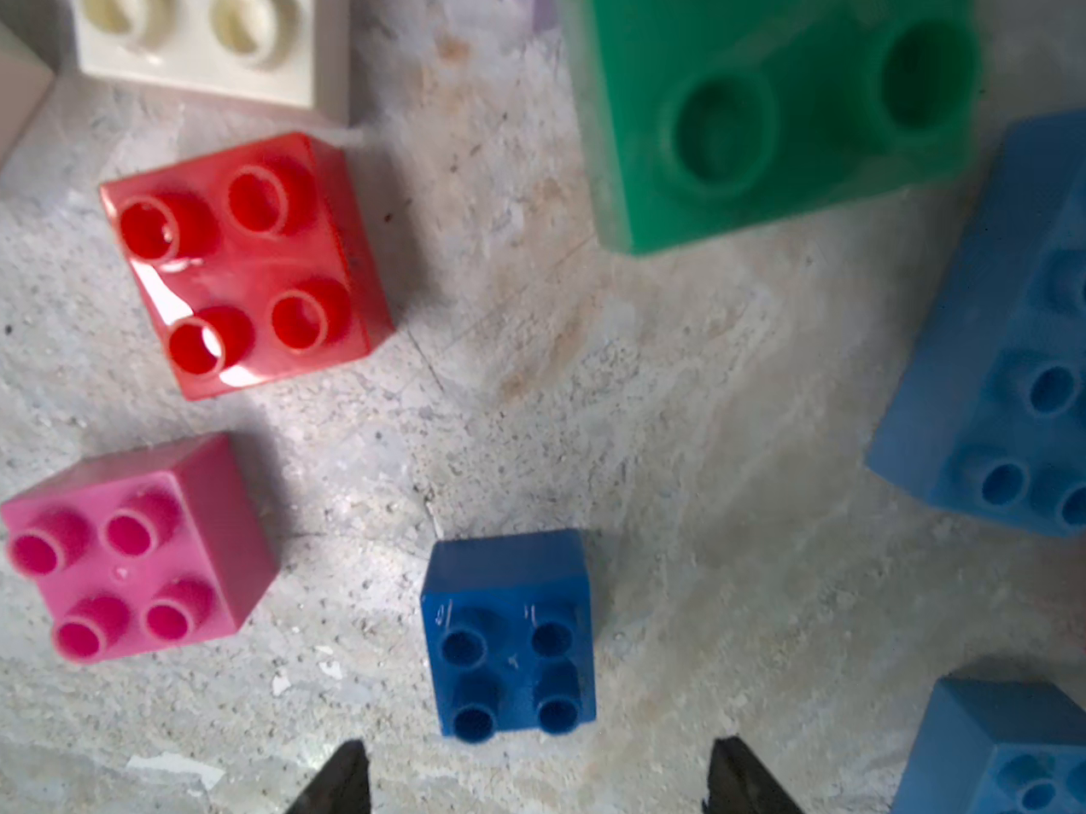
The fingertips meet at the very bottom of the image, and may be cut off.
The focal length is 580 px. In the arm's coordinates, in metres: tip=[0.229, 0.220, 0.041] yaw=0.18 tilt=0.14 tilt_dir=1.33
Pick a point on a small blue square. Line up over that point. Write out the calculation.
Small blue square: at (507, 633)
Going straight down, the gripper lands at: (530, 705)
Gap right in the picture ~ -0.005 m
Gap up in the picture ~ 0.013 m
Picture right, in the arm's axes = (cos(yaw), sin(yaw)) = (cos(0.18), sin(0.18)) = (0.984, 0.179)
Picture up, in the arm's axes = (-sin(yaw), cos(yaw)) = (-0.179, 0.984)
Move = gap right * picture right + gap up * picture up = -0.005 * (0.984, 0.179) + 0.013 * (-0.179, 0.984) = (-0.007, 0.012) m
New position = tip + move = (0.229, 0.220) + (-0.007, 0.012) = (0.222, 0.232) m
Length of the move = sqrt((-0.007)**2 + 0.012**2) = 0.014 m
Lined up already (within 0.02 m)? 0.014 < 0.02, so yes
